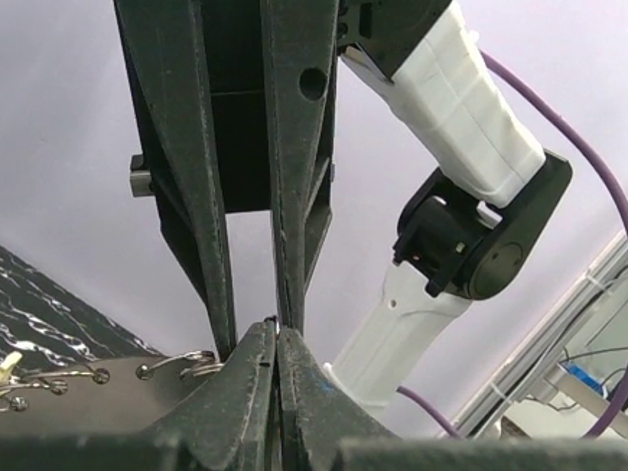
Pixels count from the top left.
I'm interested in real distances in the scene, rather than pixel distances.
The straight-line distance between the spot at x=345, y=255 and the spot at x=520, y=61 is 34.7 cm.
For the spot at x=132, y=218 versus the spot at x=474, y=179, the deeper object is the spot at x=132, y=218.
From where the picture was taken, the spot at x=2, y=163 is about 77.7 cm away.
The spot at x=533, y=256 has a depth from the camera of 83.6 cm.
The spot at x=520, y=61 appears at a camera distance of 77.5 cm.
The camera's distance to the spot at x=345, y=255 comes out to 82.1 cm.
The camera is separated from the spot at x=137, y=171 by 22.2 cm.
